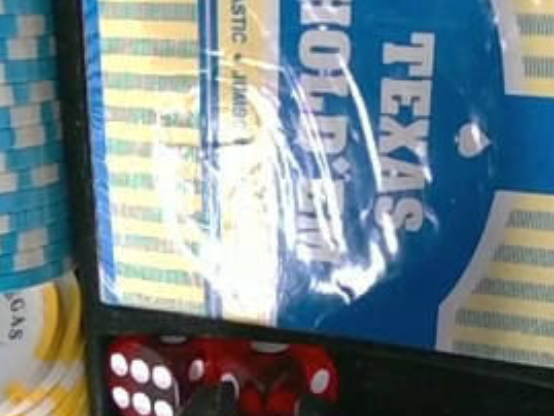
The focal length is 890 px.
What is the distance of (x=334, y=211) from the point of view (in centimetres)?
13.3

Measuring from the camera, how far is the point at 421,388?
0.485 ft

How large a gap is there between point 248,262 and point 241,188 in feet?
0.04

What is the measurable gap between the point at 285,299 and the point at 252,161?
0.073 feet

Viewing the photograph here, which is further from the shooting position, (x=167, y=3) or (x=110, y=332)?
(x=110, y=332)

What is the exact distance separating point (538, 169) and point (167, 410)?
0.254ft

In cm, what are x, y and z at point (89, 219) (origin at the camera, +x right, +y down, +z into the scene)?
(-3.2, 0.2, 15.3)

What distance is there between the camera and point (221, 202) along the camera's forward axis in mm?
140

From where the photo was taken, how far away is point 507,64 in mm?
120

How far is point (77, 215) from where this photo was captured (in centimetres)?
15.3

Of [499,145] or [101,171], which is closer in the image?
[499,145]

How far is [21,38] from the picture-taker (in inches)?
5.46

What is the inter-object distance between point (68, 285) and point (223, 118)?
4.9 centimetres

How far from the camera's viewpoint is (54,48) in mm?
145

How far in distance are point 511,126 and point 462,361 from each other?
3.6cm

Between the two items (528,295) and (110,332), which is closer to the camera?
(528,295)

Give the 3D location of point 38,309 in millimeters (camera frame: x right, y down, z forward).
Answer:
(-43, 19, 160)

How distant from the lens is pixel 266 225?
13.8cm

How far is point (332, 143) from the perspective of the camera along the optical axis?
0.430 ft

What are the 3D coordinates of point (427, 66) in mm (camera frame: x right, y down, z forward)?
(20, -19, 124)
